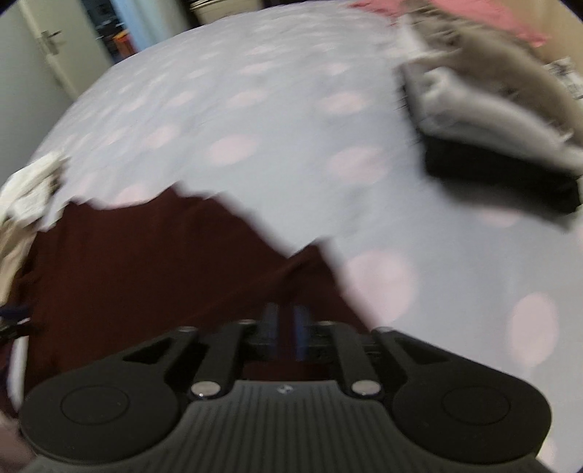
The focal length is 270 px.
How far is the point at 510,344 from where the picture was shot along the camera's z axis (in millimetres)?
172

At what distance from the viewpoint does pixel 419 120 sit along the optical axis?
0.223 m

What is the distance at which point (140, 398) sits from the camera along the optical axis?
1.92 inches

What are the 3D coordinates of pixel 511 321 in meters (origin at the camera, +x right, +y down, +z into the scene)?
(0.204, 0.068, 0.181)

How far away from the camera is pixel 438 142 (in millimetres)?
214

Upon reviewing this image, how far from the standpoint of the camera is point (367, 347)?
0.273 ft

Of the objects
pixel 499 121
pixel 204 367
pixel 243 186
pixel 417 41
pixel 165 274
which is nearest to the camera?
pixel 204 367

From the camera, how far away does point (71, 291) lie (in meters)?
0.294

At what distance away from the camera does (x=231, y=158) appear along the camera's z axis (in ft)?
1.185

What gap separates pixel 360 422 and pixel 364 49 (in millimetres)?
674

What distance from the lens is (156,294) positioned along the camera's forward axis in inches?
10.21

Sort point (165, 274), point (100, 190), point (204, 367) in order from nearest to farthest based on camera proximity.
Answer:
point (204, 367), point (165, 274), point (100, 190)

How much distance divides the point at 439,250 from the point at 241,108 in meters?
0.389

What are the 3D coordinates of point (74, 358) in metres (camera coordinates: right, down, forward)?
(-0.269, 0.142, 0.247)

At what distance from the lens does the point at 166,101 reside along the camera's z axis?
1.777ft

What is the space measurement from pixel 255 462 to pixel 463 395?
0.050 metres

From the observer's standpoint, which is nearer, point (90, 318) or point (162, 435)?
point (162, 435)

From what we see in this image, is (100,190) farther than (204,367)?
Yes

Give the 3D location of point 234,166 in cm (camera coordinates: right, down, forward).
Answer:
(-7.0, -10.6, 35.0)

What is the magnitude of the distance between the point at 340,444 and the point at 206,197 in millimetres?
318

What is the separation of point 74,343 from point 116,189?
0.264m

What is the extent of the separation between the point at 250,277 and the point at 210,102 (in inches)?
15.92

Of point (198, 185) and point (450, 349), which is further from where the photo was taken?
point (198, 185)
